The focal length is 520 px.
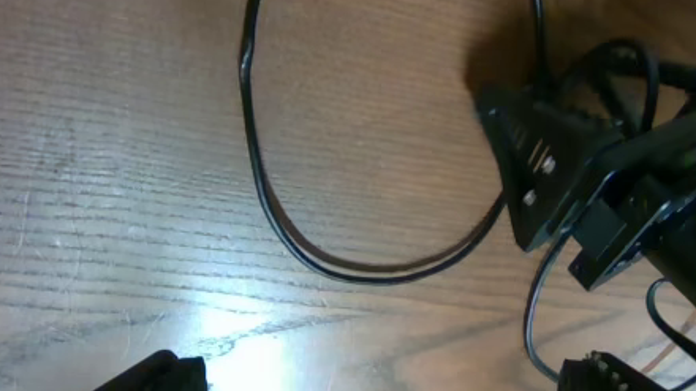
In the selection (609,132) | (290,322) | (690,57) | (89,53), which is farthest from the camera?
(690,57)

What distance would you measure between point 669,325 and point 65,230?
0.406 meters

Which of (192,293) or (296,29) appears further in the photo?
(192,293)

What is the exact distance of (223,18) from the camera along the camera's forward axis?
228mm

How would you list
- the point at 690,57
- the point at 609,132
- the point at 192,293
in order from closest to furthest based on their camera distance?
the point at 609,132
the point at 192,293
the point at 690,57

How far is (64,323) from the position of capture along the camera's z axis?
0.250 meters

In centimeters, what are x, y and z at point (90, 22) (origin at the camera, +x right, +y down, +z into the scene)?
(-10.4, -7.0, 21.6)

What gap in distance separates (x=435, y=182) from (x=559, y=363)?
0.177 m

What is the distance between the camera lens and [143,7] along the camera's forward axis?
0.219m

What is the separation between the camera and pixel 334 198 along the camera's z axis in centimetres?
26.8

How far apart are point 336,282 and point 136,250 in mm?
102

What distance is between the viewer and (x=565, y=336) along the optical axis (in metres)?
0.346

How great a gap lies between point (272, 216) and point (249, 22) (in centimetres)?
9.2

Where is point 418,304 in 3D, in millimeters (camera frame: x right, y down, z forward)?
(42, 65, 304)

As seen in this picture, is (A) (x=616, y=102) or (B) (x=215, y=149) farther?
(A) (x=616, y=102)

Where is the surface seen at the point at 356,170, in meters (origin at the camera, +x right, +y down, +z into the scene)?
(0.005, -0.013, 0.267)

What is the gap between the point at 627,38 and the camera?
285 mm

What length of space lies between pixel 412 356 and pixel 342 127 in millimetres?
151

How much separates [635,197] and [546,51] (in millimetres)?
122

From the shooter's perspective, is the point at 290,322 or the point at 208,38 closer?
the point at 208,38

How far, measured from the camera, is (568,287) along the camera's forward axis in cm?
33.3

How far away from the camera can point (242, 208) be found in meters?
0.257

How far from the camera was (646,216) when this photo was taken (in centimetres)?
18.0
